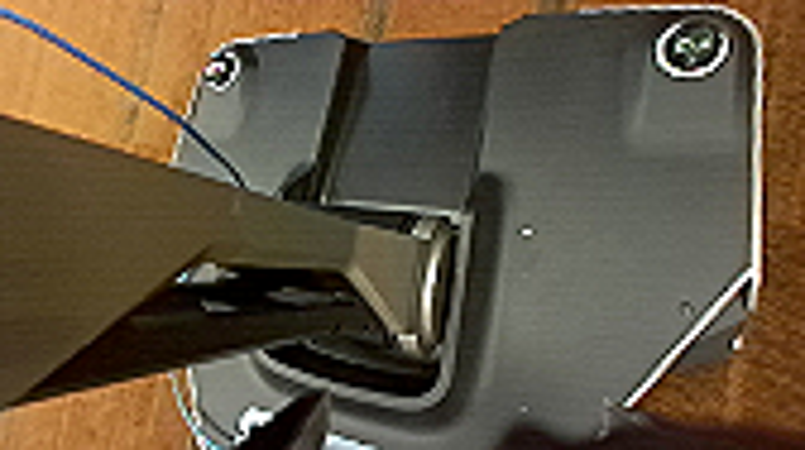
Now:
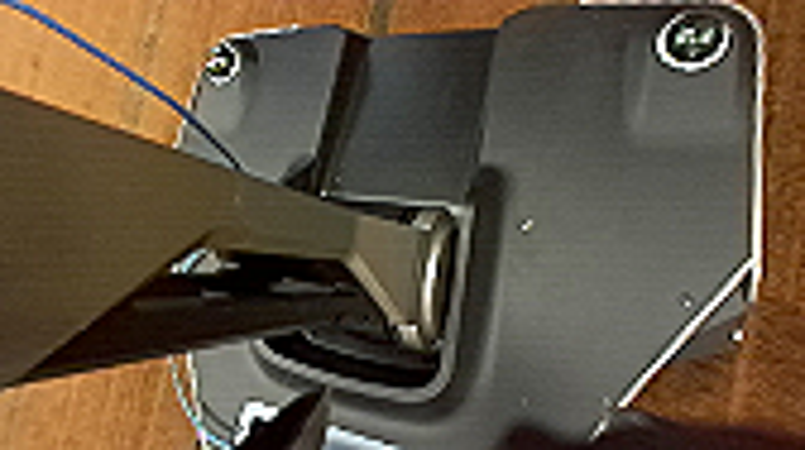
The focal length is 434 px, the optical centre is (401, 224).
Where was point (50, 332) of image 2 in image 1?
on the gripper
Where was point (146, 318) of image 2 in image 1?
on the gripper
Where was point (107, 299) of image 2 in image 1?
on the gripper
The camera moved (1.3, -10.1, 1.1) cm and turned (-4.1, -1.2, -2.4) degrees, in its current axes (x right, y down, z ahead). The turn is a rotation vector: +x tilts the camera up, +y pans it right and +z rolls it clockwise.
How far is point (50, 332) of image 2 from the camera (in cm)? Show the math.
Same point in image 1: it moves with the camera, so can't triangulate
Estimated depth ~ 12.0 cm
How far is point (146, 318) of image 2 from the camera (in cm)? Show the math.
Same point in image 1: it moves with the camera, so can't triangulate
Estimated depth ~ 15.3 cm
